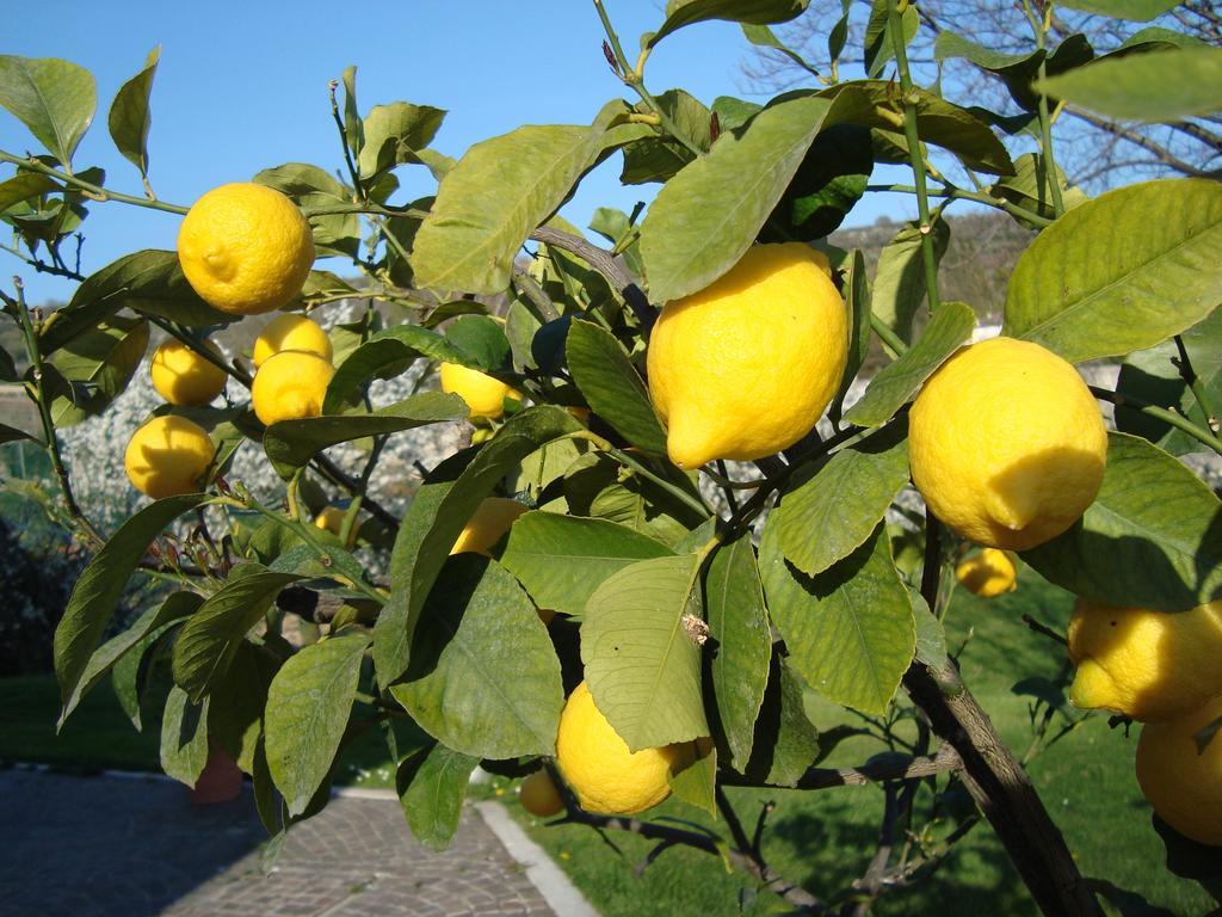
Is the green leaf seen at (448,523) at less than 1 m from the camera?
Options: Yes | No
Yes
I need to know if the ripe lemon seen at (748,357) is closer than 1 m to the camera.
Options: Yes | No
Yes
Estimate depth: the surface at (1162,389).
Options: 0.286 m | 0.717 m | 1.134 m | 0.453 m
0.717 m
